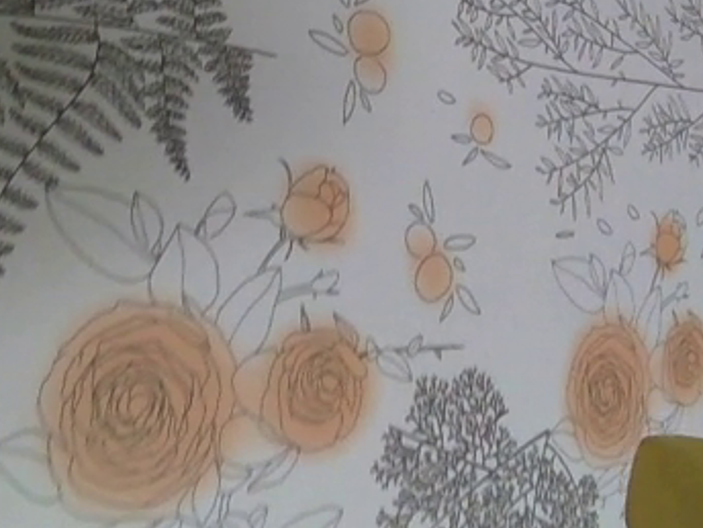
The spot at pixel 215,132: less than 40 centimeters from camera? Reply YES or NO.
YES
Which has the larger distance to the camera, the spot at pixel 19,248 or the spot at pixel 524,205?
the spot at pixel 524,205
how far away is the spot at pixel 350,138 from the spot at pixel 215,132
about 3.6 centimeters
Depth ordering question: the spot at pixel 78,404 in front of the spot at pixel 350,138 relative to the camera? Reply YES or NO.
YES
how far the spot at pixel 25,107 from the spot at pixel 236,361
about 6.5 centimeters
